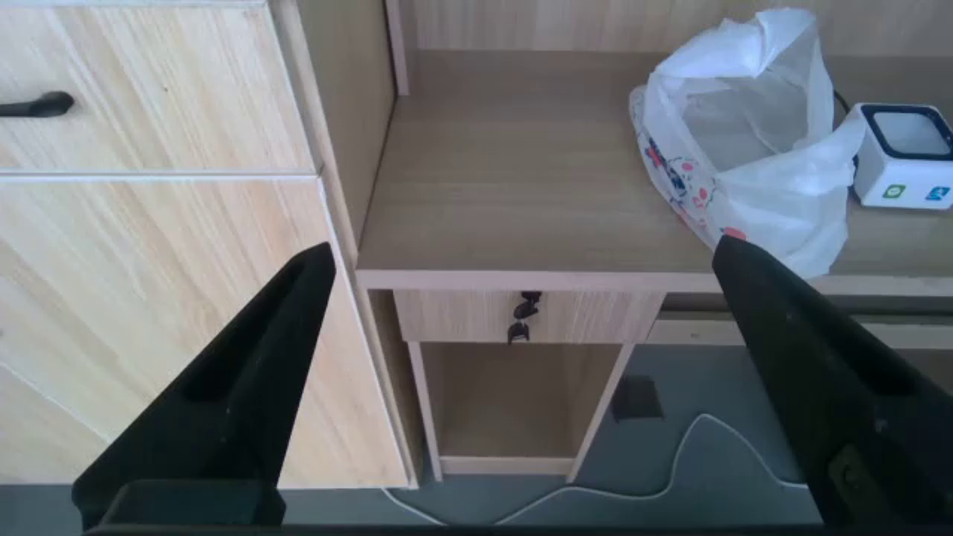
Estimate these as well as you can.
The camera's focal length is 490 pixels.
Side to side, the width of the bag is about 20.0 cm.
